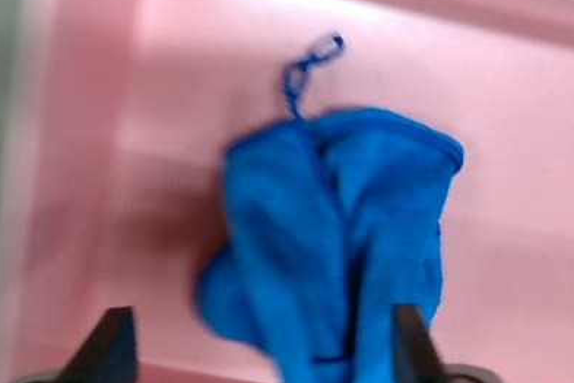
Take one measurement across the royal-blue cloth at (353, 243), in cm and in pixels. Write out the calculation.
Actual size ≈ 10.5 cm
Endpoints: (227, 217), (442, 262)
Apparent size = √((442 - 227)² + (262 - 217)²) = 220 px
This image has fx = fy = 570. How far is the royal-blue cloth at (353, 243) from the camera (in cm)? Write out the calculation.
Distance = focal length × actual size / apparent size = 570 × 10.5 / 220 = 27.2 cm
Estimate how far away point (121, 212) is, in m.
0.29
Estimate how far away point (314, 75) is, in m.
0.28
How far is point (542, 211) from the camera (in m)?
0.30
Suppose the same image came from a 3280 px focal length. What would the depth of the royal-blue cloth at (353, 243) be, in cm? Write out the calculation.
Distance = focal length × actual size / apparent size = 3280 × 10.5 / 220 = 156.5 cm
